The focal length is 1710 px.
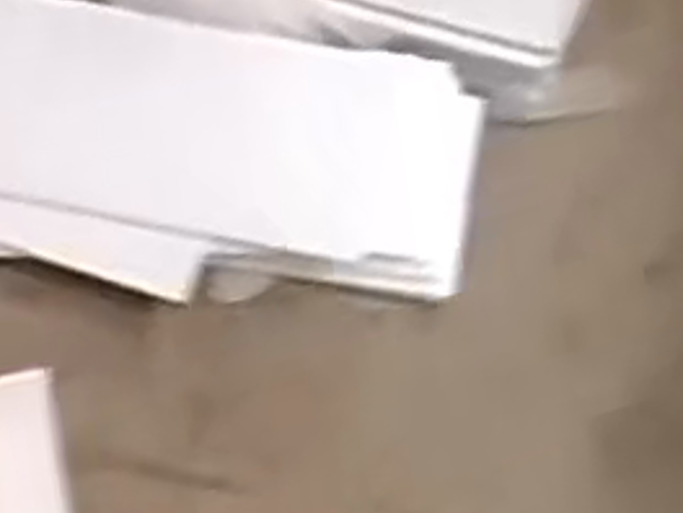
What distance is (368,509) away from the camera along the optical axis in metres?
1.342

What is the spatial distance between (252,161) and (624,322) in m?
0.334

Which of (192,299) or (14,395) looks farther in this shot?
(192,299)

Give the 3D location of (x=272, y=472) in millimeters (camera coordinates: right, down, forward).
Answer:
(-54, 169, 1340)

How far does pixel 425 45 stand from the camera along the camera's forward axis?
54.29 inches

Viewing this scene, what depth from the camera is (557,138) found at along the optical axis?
4.586 feet

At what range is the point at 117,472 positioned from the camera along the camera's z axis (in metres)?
1.348

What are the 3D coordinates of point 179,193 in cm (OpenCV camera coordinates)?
(-13.7, -5.4, 144.3)

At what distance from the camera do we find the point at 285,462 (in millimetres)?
1344

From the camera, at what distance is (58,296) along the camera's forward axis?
4.422 ft

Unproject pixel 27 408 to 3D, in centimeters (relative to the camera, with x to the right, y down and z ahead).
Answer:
(-21.8, 10.5, 118.0)

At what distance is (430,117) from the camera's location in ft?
4.578

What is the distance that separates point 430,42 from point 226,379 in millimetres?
316

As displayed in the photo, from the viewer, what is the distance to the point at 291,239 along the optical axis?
1422mm

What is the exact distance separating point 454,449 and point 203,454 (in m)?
0.197

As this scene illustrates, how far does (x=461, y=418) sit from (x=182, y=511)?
0.230 metres

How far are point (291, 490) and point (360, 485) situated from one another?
5.5 centimetres

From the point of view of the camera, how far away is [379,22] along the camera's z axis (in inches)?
54.44

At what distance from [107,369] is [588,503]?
0.389 meters
